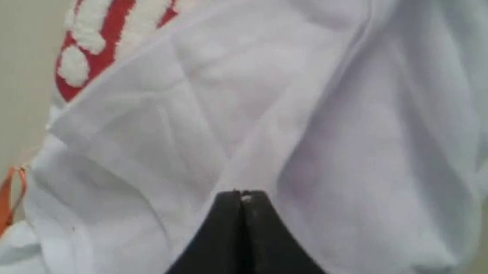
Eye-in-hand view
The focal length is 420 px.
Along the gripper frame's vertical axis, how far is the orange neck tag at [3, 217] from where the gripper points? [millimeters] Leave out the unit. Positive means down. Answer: 104
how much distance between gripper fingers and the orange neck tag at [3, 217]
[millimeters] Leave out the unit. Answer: 248
